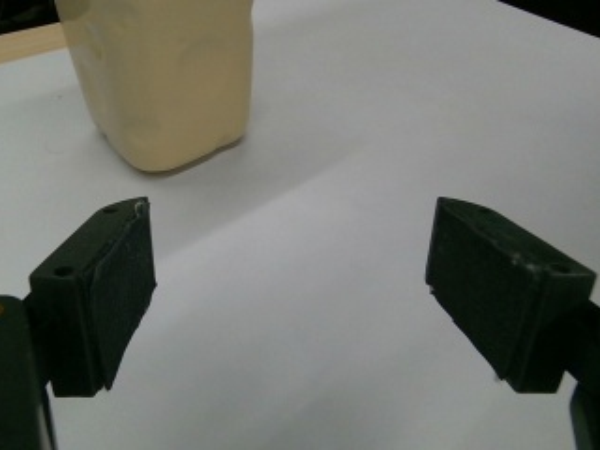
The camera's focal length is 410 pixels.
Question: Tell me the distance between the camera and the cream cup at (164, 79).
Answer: Approx. 19.0 centimetres

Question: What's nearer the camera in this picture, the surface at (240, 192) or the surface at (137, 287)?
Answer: The surface at (137, 287)

